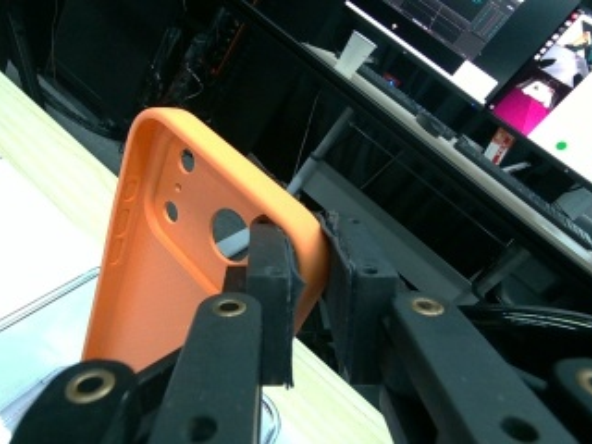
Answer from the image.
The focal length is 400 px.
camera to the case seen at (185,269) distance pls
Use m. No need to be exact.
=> 0.13m.
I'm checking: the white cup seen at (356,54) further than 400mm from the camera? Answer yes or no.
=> Yes.
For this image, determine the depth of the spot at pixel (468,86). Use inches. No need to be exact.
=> 51in.
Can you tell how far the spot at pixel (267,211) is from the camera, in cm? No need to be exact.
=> 10cm.
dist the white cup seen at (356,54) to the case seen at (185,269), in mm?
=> 1069mm.
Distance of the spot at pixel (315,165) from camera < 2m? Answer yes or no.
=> Yes.
